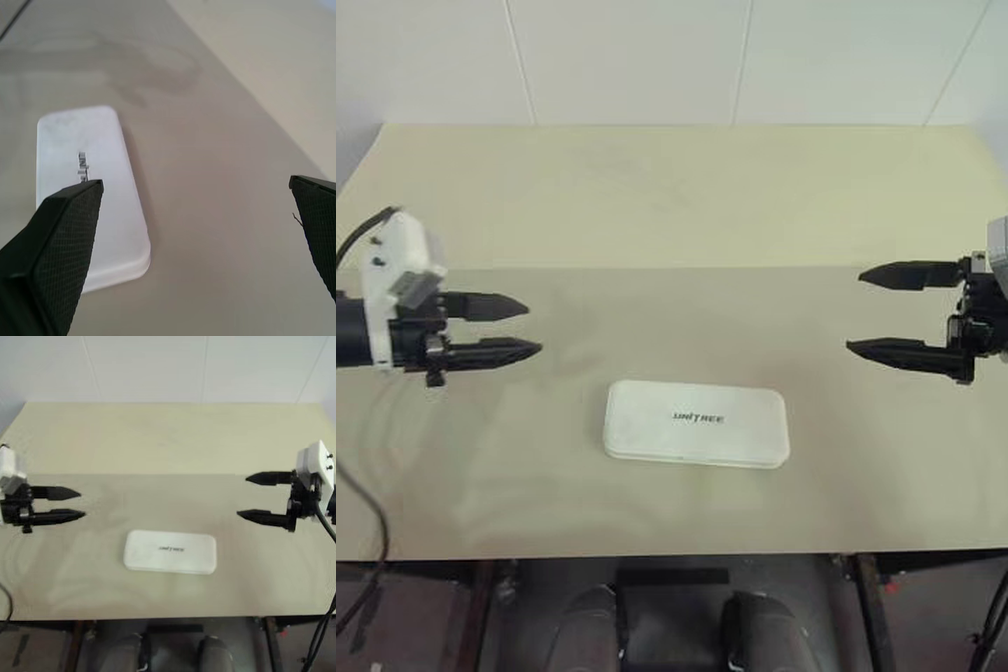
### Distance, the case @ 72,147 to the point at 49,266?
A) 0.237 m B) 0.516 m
A

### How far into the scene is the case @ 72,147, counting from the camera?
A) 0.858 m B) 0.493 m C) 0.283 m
C

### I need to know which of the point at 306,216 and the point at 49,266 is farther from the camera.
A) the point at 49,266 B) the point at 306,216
B

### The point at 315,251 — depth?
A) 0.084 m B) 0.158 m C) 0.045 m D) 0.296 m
A

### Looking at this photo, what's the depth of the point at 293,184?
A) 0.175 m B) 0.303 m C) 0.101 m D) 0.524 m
C

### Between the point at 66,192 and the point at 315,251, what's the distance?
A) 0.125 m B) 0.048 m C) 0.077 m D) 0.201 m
C

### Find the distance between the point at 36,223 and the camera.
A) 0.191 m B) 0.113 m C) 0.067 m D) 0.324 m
C

